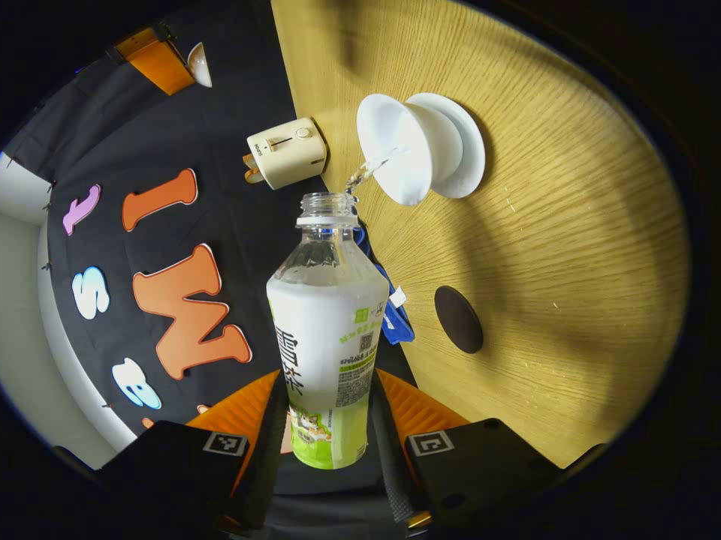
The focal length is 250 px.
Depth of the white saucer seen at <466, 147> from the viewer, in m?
It's roughly 0.106 metres from the lens.
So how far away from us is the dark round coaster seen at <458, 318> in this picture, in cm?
Close to 25.1 centimetres.
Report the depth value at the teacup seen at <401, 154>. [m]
0.125 metres, roughly.
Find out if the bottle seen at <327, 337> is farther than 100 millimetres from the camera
no
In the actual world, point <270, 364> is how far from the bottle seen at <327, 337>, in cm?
Somewhere around 52.4 centimetres.
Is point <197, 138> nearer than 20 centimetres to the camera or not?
no
